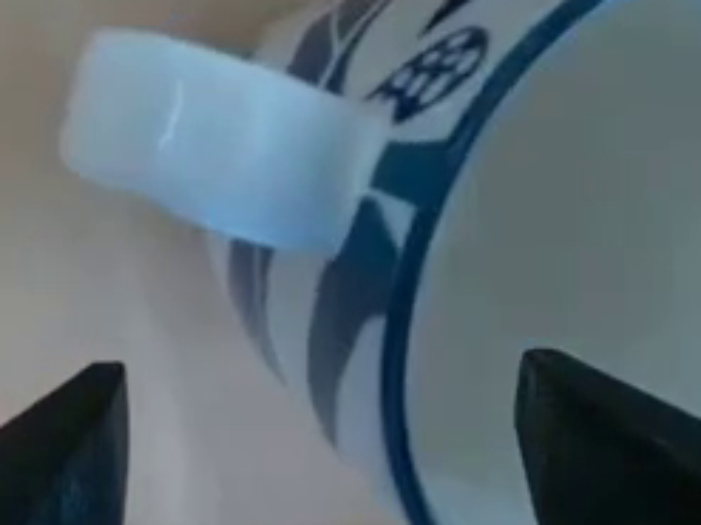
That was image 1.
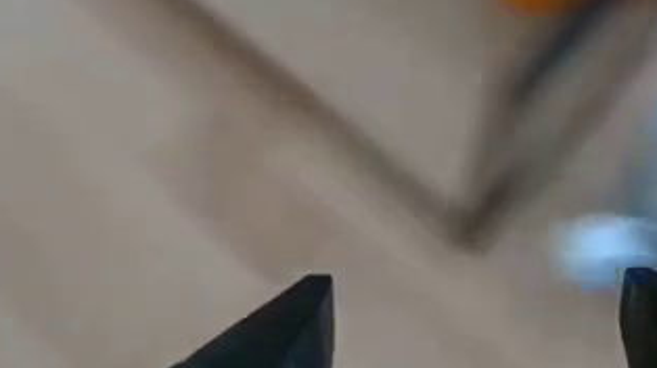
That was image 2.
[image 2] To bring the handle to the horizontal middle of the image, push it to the left.
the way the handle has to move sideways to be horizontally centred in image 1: right.
